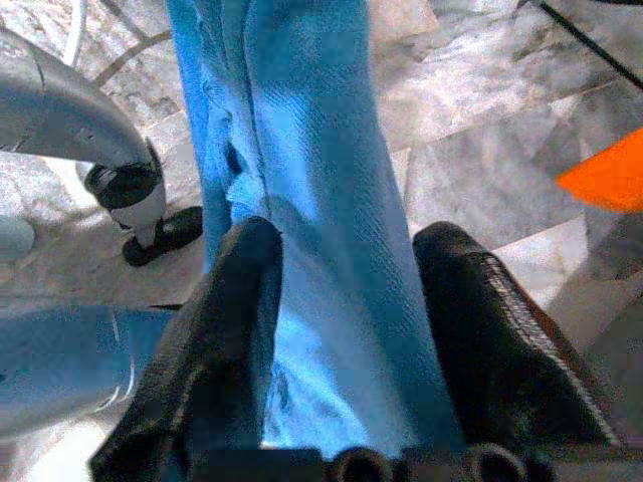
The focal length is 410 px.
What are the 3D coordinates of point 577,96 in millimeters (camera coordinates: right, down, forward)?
(633, -347, 1003)

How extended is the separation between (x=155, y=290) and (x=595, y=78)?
1.15m

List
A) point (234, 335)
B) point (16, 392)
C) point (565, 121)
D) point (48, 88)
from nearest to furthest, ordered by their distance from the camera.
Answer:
point (234, 335)
point (16, 392)
point (48, 88)
point (565, 121)

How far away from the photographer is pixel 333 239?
0.08 meters

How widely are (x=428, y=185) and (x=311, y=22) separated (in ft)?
2.83

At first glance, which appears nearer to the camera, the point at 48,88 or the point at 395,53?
the point at 48,88

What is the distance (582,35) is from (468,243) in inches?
50.48

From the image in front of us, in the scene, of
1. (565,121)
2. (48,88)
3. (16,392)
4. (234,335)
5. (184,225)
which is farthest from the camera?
(565,121)

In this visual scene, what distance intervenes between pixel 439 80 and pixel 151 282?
0.79m

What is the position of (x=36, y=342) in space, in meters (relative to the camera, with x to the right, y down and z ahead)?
(-0.185, 0.069, 0.267)

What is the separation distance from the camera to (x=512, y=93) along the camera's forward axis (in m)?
0.99

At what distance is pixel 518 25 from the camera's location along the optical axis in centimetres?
105.7

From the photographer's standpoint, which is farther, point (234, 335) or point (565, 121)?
point (565, 121)

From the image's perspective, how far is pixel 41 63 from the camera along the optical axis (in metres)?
0.34

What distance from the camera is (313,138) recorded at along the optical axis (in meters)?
0.08

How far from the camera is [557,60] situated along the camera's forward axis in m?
1.03

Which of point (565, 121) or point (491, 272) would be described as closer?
point (491, 272)

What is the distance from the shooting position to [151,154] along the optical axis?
0.53 m

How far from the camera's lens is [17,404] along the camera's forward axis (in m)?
0.26

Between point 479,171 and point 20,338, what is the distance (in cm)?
88.6

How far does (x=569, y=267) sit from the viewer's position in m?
0.88

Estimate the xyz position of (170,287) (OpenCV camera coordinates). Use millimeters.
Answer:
(-278, 93, 754)

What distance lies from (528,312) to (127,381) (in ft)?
1.11
